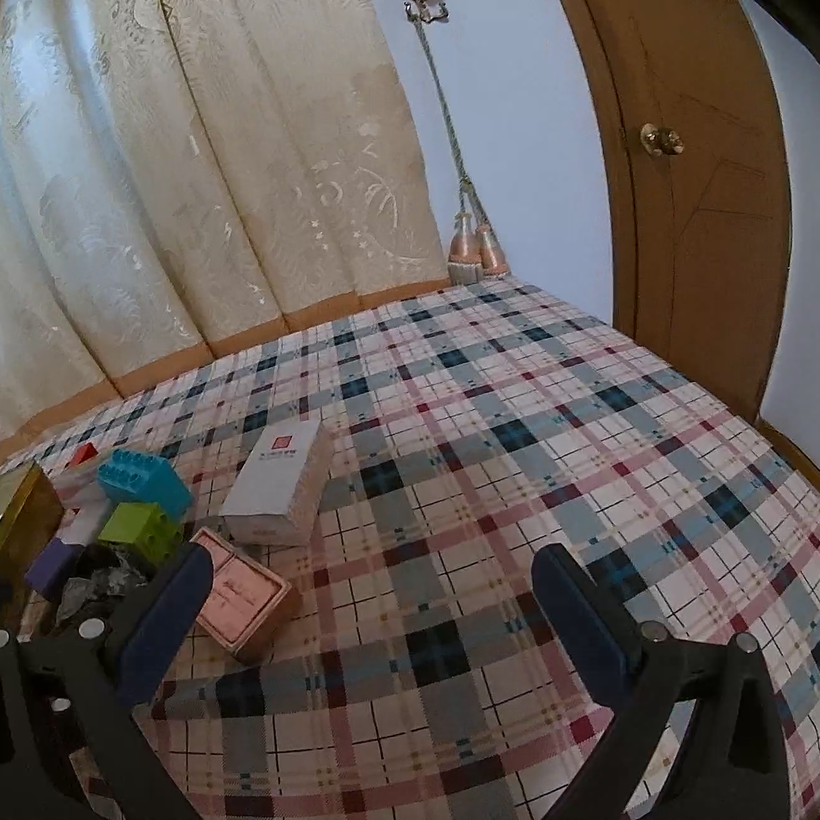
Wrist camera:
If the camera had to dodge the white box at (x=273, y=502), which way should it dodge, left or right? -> Right
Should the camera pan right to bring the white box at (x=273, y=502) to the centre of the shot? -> No
